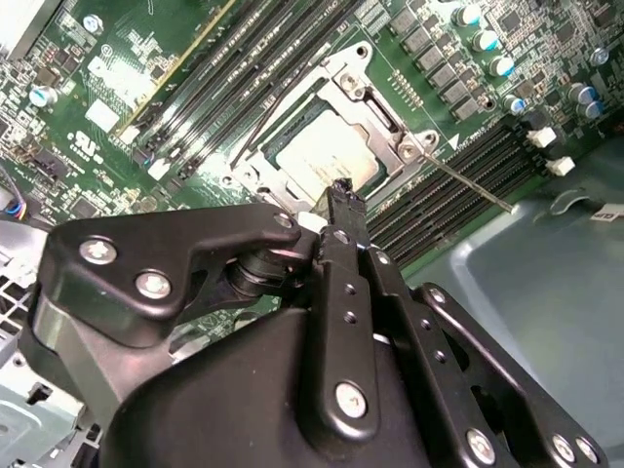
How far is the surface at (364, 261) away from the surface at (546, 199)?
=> My estimate is 142 mm.
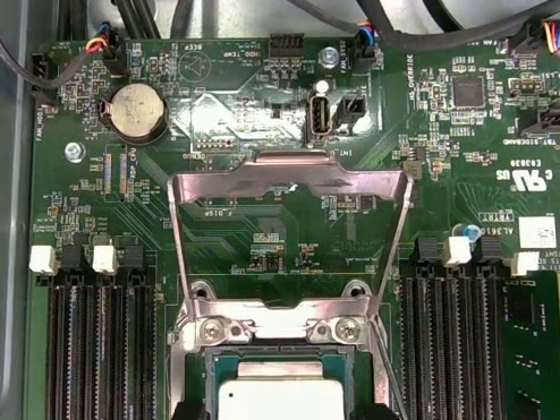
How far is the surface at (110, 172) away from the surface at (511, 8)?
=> My estimate is 176 mm.
